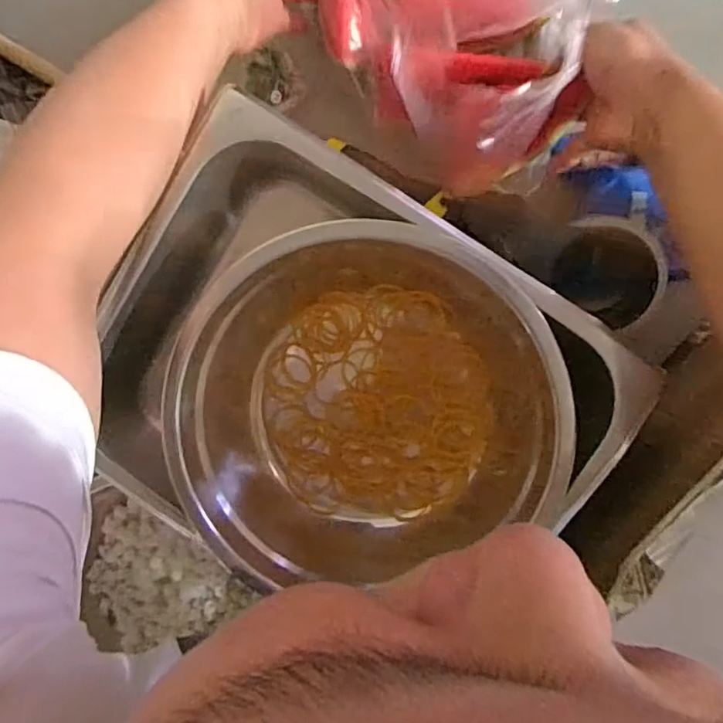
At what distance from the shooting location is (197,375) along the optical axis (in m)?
0.391

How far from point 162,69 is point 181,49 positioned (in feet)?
0.077

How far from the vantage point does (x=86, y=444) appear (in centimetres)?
26.6

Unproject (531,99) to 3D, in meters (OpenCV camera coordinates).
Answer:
(0.106, -0.163, 0.370)

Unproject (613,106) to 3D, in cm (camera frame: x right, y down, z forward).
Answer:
(16.5, -16.7, 38.8)

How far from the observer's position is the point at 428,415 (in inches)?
16.91

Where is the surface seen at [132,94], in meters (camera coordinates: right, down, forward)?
(-0.126, -0.147, 0.327)

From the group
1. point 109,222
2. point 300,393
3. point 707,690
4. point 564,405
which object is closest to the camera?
point 707,690

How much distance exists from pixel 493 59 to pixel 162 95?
0.670 ft

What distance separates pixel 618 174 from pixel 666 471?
23.2cm

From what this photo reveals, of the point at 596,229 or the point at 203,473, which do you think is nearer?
the point at 203,473

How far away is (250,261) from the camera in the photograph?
1.213 feet

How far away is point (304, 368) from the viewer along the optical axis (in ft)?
1.447

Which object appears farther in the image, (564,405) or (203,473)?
(203,473)

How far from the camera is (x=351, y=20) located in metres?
0.452

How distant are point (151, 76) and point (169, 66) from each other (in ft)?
0.055

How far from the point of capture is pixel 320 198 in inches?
16.39

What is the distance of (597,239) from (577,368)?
0.452ft

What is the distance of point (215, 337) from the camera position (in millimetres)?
391

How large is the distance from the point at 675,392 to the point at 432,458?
20.1 cm

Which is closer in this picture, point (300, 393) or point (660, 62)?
point (660, 62)

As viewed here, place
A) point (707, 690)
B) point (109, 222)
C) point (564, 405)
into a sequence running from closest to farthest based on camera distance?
1. point (707, 690)
2. point (109, 222)
3. point (564, 405)

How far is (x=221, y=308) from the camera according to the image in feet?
1.252
